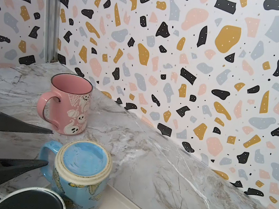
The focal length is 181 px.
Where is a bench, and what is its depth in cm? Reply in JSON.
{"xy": [188, 189], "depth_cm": 48.6}
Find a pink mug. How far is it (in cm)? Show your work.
Pixel: (69, 104)
Edge pixels: (58, 132), (69, 73)
Size in pixels = sqrt((69 - 58)**2 + (132 - 73)**2) = 60 px
Actual size ~ 13.9 cm
Depth = focal length * actual size / size in pixels = 181 * 13.9 / 60 = 41.9 cm
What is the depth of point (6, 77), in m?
0.53
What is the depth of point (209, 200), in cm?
48.5
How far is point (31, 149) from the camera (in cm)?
39.1
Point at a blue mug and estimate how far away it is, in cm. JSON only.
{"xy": [83, 172], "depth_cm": 26.3}
